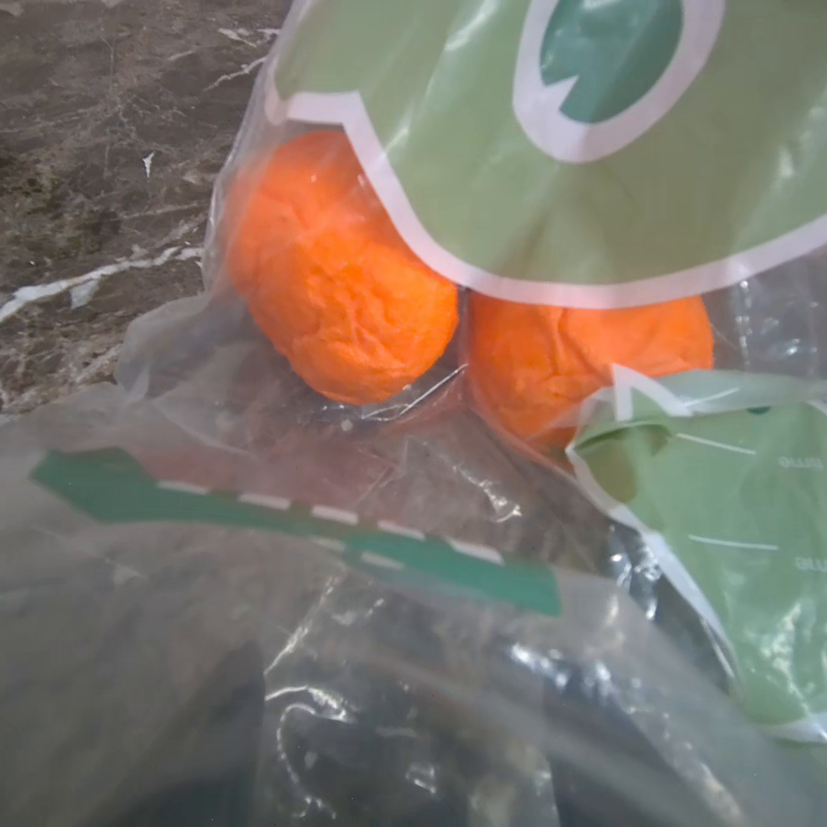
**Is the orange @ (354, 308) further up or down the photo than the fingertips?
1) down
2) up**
2)

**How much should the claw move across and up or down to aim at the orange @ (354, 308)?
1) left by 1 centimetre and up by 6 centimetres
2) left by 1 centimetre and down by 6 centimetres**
1)

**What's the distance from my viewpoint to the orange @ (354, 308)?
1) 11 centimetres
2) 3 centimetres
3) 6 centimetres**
1)

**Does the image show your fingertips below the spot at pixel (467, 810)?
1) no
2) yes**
1)

